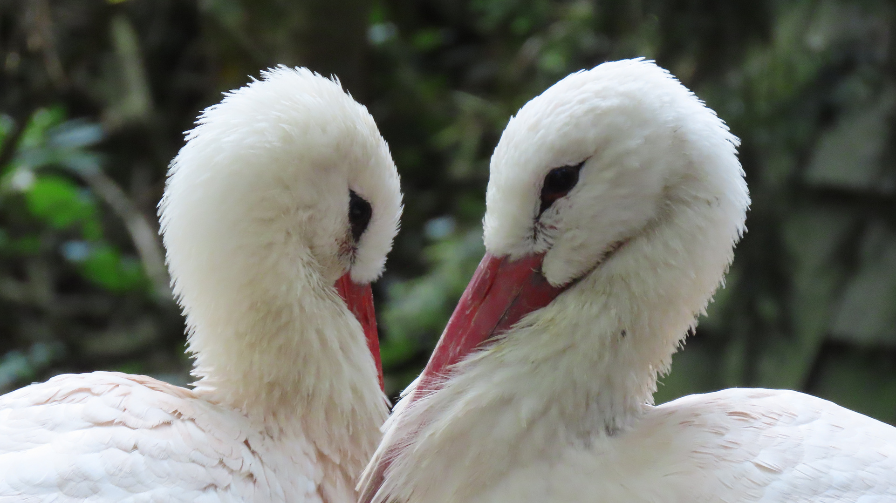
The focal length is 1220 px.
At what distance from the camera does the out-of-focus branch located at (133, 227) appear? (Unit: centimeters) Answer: 106.3 cm
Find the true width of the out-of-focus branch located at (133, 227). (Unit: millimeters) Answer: 20 mm
